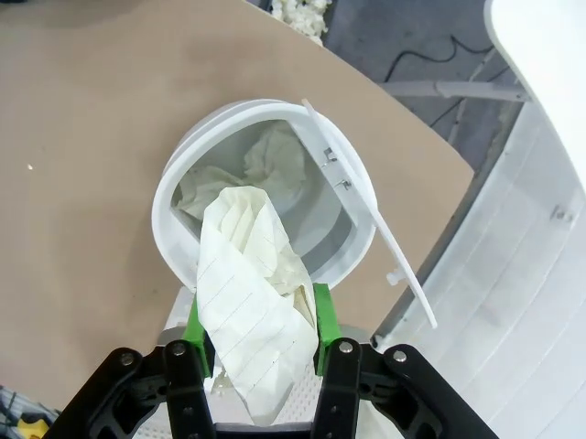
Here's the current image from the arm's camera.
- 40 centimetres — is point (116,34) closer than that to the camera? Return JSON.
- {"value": true}
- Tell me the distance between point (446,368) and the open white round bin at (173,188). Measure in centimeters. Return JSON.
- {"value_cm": 148.2}
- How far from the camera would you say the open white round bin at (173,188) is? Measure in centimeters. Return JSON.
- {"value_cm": 17.7}
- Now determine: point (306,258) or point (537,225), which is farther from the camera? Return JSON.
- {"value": "point (537,225)"}
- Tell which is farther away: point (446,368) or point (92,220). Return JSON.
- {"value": "point (446,368)"}
